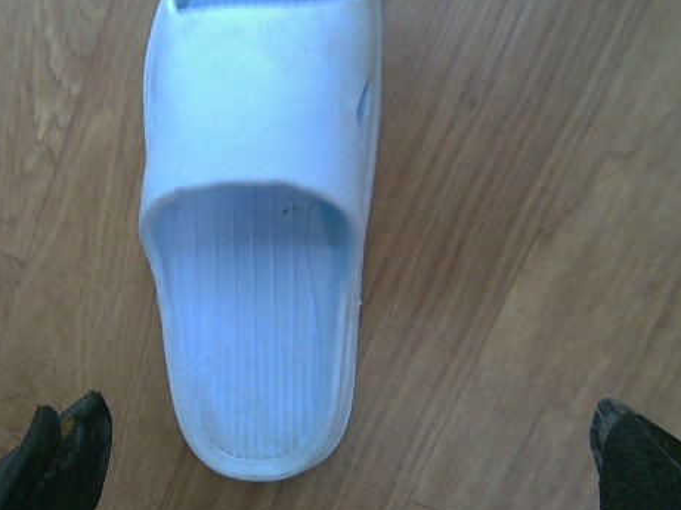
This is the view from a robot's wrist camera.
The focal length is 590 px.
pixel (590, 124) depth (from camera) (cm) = 25.3
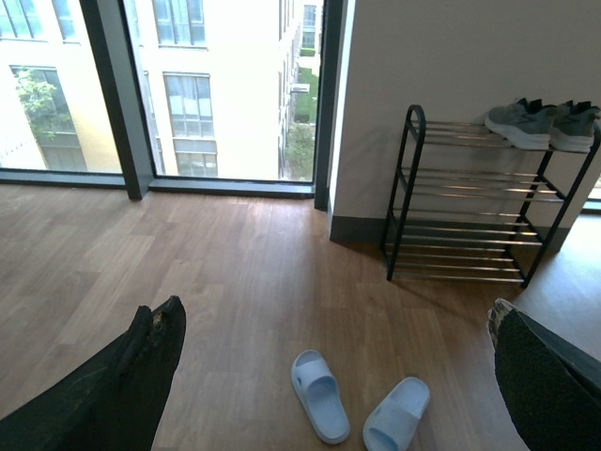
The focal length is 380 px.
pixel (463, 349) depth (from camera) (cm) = 92.3
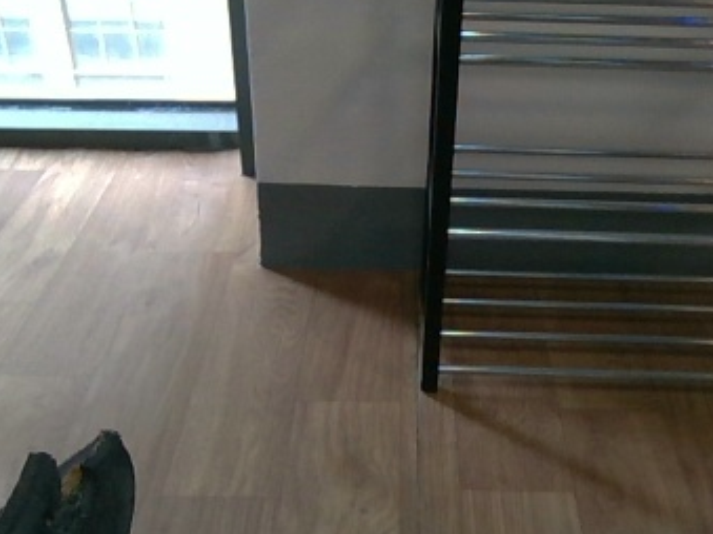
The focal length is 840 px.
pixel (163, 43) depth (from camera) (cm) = 151.1
